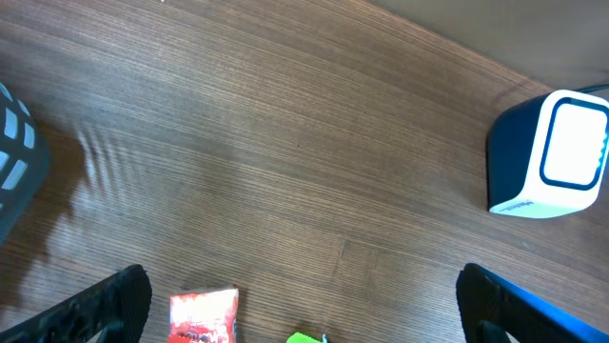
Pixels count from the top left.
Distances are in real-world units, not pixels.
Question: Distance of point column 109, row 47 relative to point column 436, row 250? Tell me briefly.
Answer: About 38.9 centimeters apart.

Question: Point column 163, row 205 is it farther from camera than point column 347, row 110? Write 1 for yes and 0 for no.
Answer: 0

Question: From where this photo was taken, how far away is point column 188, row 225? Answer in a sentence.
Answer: That's 27.7 centimeters.

